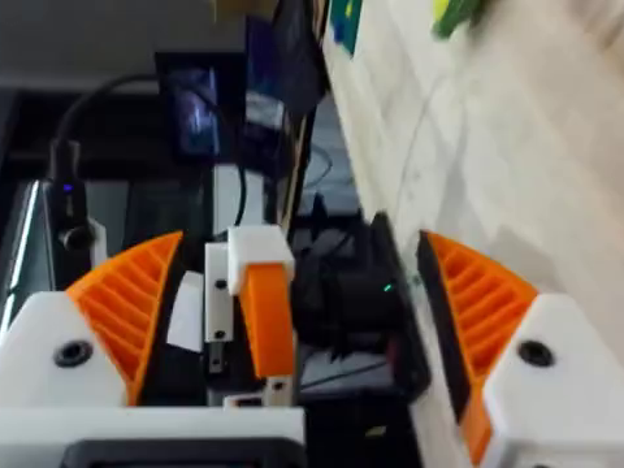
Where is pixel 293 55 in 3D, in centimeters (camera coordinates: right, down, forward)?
(-4.5, -42.0, 110.8)

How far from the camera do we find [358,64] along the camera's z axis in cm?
65.1

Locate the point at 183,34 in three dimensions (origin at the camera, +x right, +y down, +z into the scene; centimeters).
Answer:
(-71.2, -111.1, 260.6)

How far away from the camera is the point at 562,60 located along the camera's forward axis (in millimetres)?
265

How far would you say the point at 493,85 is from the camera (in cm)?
33.2

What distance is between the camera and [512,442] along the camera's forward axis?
134 millimetres

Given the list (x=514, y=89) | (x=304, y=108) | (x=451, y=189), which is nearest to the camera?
(x=514, y=89)

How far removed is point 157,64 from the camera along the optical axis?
203.4cm

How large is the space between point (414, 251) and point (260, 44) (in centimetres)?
155.4

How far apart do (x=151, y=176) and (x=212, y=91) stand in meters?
0.911

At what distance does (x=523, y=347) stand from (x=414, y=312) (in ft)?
0.998

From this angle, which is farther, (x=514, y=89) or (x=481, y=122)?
(x=481, y=122)

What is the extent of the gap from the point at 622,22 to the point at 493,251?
161mm

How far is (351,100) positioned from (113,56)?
246.7 cm

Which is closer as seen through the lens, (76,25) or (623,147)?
(623,147)

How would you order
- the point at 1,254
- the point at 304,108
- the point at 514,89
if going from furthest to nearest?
the point at 1,254
the point at 304,108
the point at 514,89

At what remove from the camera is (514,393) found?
14.9 cm

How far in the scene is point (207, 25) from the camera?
257.9 cm

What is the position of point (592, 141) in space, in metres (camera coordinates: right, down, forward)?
(0.143, -0.048, 0.246)

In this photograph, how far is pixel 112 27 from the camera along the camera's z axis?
2.559 metres

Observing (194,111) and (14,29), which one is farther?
(14,29)

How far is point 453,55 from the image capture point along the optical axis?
0.387 meters

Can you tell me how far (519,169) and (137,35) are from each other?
2757 millimetres
